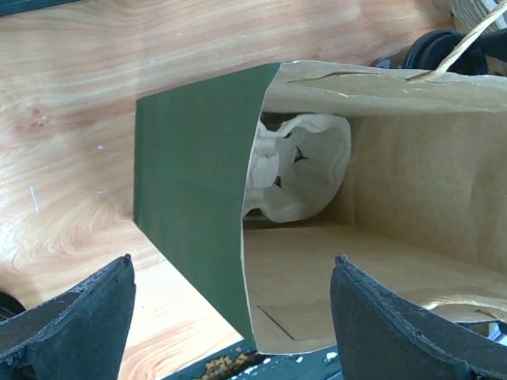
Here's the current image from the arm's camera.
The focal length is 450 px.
Prompt: fingertips—the paper bag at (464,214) distance? Give it in m.
Response: About 0.236 m.

